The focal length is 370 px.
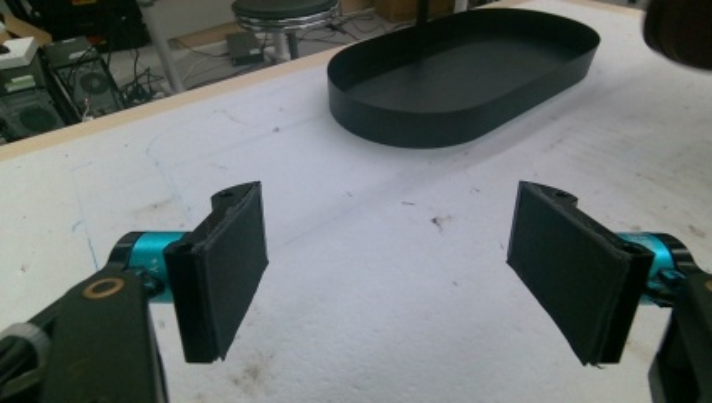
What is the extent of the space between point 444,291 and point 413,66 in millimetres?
275

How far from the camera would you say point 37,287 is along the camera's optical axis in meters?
0.191

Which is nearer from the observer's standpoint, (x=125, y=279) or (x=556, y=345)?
(x=125, y=279)

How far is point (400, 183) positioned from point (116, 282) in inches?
7.69

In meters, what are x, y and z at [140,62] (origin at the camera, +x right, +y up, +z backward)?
(-1.140, 0.732, -1.908)

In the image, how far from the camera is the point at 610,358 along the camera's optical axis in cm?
7.5

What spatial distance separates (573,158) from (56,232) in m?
0.344

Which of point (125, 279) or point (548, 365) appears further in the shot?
point (548, 365)

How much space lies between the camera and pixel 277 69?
0.394m

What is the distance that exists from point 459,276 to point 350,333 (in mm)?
64

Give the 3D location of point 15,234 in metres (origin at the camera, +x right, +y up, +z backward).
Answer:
(-0.208, -0.020, -0.222)

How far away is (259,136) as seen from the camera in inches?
11.54

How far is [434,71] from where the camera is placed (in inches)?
14.70

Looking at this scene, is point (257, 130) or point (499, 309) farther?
point (257, 130)

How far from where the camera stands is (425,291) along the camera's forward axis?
18.2 cm

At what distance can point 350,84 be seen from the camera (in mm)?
346

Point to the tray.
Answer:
(403, 108)

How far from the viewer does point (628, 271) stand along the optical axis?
0.223 ft
